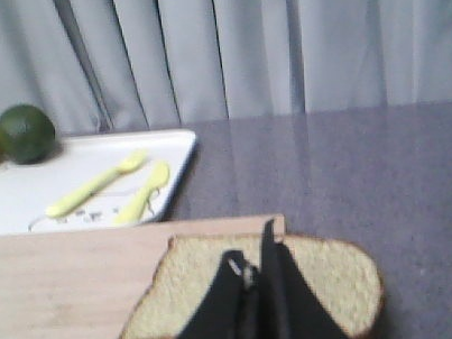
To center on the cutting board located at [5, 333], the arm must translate left.
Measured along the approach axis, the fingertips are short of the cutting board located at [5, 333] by 7 inches.
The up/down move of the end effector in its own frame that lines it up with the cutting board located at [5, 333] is 6 inches down.
